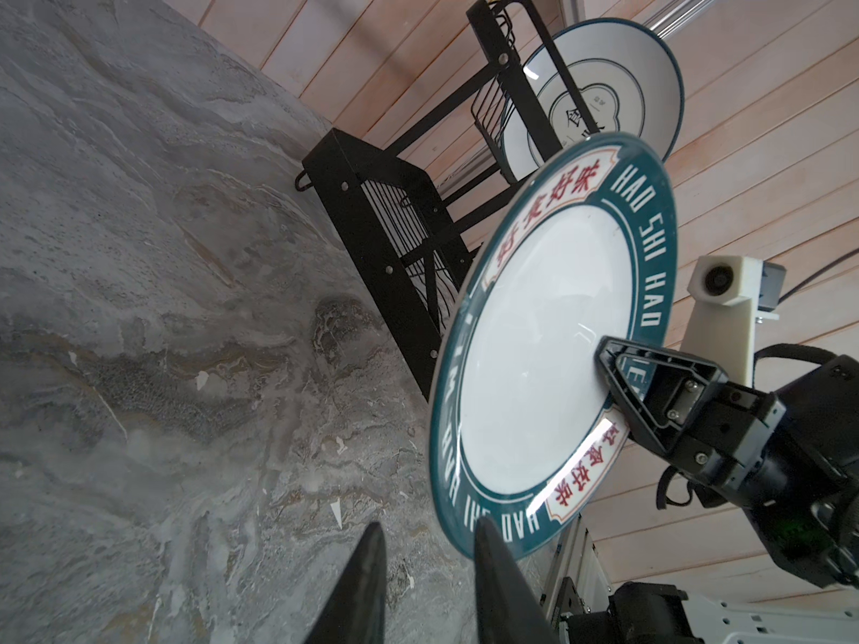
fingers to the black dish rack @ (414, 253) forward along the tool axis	0.307 metres
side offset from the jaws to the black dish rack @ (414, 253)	0.013 metres left
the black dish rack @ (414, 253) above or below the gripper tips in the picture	above
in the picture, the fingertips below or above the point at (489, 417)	below
